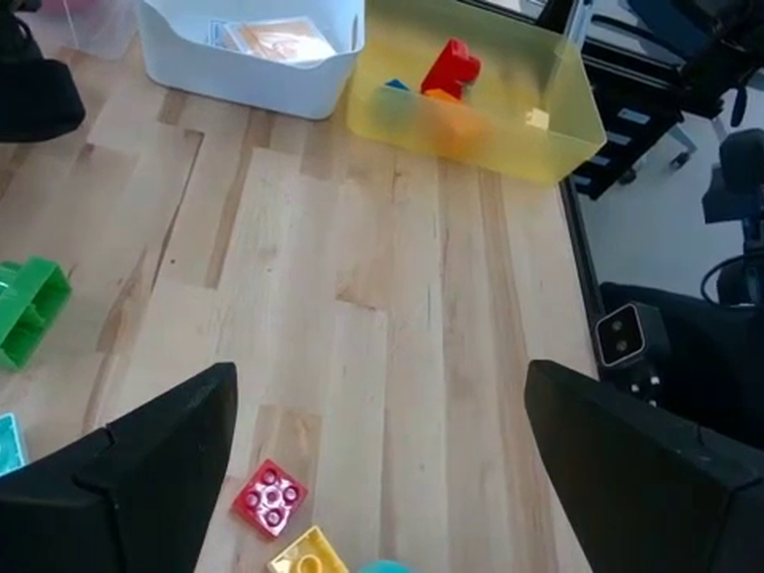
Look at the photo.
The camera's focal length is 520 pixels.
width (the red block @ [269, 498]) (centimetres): 3.0
